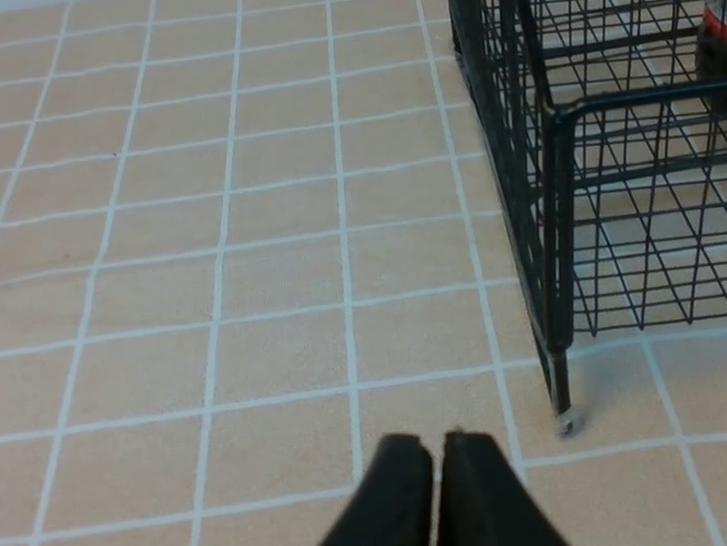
- How far is the tiled table at (54, 297) to the spot at pixel (647, 155)?
- 9.5 inches
- The spot at pixel (84, 521) closer than the spot at pixel (108, 236)?
- Yes
- Measure how far the spot at pixel (84, 521) and the spot at pixel (108, 236) are from each other.
- 5.5 inches
- Along the viewing direction, how far away is the tiled table at (54, 297)?
- 14.7 inches
